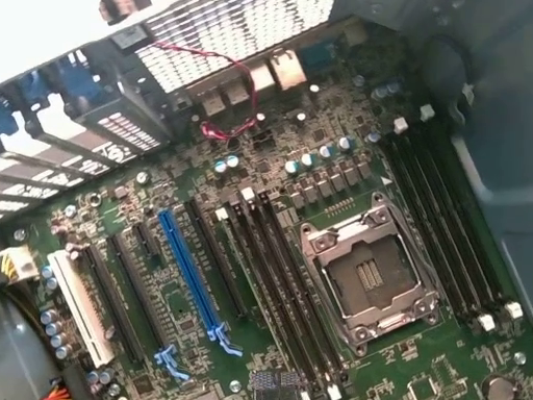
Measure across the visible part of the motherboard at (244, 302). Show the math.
True size ≈ 31.1 cm
Edges: (83, 373), (475, 202)
Size in the image = √((475 − 83)² + (373 − 202)²) = 428 px
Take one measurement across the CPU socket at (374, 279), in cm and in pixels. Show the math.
True size ≈ 8.5 cm
Edges: (348, 218), (396, 328)
Size in the image = √((396 − 348)² + (328 − 218)²) = 120 px
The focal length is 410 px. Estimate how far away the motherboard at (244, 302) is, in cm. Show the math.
Distance from the camera = focal length × true size ÷ size in the image = 410 × 31.1 ÷ 428 = 29.8 cm
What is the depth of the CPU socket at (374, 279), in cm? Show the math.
Distance from the camera = focal length × true size ÷ size in the image = 410 × 8.5 ÷ 120 = 29.0 cm
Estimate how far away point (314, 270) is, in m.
0.296
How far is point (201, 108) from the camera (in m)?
0.292
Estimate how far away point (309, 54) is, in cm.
28.6
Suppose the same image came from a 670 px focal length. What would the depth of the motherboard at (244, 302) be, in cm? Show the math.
Distance from the camera = focal length × true size ÷ size in the image = 670 × 31.1 ÷ 428 = 48.7 cm
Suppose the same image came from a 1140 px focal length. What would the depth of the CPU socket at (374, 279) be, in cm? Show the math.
Distance from the camera = focal length × true size ÷ size in the image = 1140 × 8.5 ÷ 120 = 80.8 cm
